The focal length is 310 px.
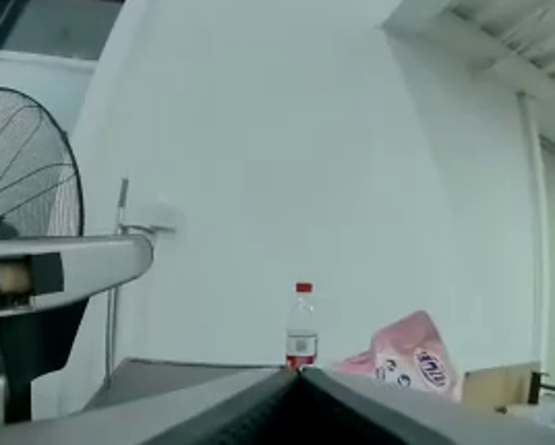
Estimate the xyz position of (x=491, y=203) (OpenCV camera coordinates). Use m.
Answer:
(1.138, -0.098, 1.434)

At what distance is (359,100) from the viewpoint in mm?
1285

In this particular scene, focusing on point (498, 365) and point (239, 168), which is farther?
point (498, 365)

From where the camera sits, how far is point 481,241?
1373mm

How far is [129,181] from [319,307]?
31.37 inches

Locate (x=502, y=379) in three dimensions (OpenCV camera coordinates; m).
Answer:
(1.129, 0.816, 1.257)

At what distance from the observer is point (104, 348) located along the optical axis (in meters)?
0.866

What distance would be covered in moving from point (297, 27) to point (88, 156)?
101.3 centimetres

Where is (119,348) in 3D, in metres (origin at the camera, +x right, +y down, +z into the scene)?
(-0.510, 0.401, 0.913)

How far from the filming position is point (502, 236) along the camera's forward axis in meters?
1.428

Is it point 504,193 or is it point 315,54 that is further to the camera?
point 504,193

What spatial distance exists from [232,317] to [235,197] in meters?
0.412

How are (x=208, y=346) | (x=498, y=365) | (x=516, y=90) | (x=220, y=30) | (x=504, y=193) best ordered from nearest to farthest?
(x=208, y=346) < (x=220, y=30) < (x=498, y=365) < (x=504, y=193) < (x=516, y=90)

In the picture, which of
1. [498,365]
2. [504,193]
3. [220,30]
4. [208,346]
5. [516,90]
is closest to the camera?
[208,346]

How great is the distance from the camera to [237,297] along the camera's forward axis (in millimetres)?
1038

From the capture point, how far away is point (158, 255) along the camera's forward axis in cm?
99.4

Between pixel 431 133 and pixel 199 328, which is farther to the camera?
pixel 431 133

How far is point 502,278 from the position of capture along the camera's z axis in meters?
1.385

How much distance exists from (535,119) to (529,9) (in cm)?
76.0

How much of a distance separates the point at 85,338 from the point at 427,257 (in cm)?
132.7

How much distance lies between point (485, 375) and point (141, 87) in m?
1.954

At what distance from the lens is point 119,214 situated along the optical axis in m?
0.945

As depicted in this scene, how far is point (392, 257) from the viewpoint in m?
1.215
